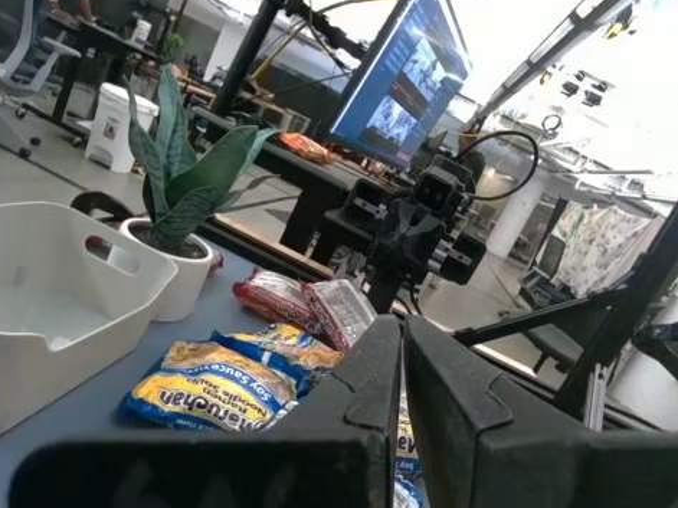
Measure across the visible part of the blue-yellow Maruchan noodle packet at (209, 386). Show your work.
Physical size ≈ 13.2 cm
Edges: (138, 383), (293, 390)
Size in pixels = √((293 - 138)² + (390 - 383)²) = 155 px
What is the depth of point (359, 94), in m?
1.035
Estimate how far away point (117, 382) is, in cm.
37.0
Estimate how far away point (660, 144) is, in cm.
461.7
